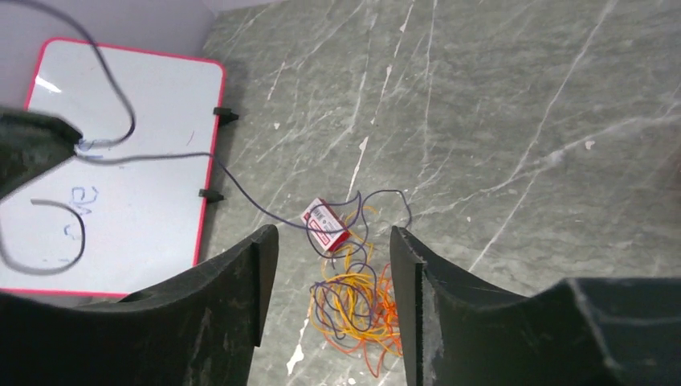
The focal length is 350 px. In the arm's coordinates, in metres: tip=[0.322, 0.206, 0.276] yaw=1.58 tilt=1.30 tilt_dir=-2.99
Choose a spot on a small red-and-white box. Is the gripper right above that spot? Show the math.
Small red-and-white box: at (320, 219)
Spot straight below the gripper: (460, 296)
Gap right in the image: about -0.167 m
Gap up in the image: about 0.106 m
Image right, in the arm's axes = (cos(yaw), sin(yaw)) = (cos(1.58), sin(1.58)) = (-0.009, 1.000)
Image up, in the arm's axes = (-sin(yaw), cos(yaw)) = (-1.000, -0.009)
Move = gap right * image right + gap up * image up = -0.167 * (-0.009, 1.000) + 0.106 * (-1.000, -0.009) = (-0.104, -0.168) m
Goal = tip + move = (0.322, 0.206) + (-0.104, -0.168) = (0.218, 0.038) m
Length of the move = sqrt((-0.104)^2 + (-0.168)^2) = 0.198 m
Lined up (within 0.02 m)? 0.198 >= 0.02, so no
